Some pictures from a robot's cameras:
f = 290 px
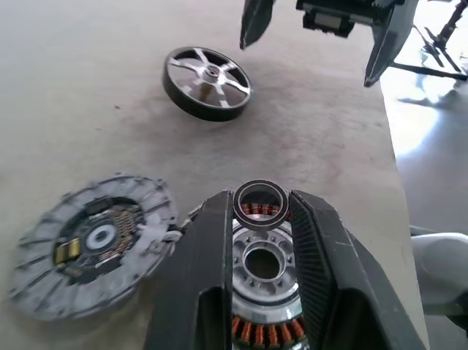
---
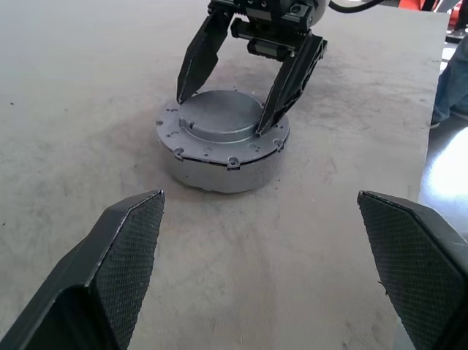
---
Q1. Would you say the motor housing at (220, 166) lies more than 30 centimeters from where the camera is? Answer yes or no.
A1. no

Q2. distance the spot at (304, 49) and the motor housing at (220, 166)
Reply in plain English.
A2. The distance is about 9.6 centimeters.

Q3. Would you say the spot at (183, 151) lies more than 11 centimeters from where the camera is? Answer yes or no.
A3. yes

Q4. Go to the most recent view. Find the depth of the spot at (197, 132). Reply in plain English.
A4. About 18.7 centimeters.

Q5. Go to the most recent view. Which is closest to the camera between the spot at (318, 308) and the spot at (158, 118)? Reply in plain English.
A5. The nearer one is the spot at (318, 308).

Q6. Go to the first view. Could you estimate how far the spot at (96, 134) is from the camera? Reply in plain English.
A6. 22.7 centimeters, roughly.

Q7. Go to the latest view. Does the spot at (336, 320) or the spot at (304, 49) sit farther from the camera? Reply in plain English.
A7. the spot at (304, 49)

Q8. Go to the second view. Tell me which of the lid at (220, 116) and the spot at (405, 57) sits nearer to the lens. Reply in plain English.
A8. The lid at (220, 116) is closest.

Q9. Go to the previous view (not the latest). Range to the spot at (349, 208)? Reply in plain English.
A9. I'd estimate 19.9 centimeters.

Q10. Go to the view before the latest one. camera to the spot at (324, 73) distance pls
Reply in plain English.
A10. Its depth is about 32.2 centimeters.

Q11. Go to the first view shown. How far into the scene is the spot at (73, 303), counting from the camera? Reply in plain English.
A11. Approximately 12.7 centimeters.

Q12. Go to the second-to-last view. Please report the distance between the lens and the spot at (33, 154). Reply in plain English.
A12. The depth is 20.8 centimeters.

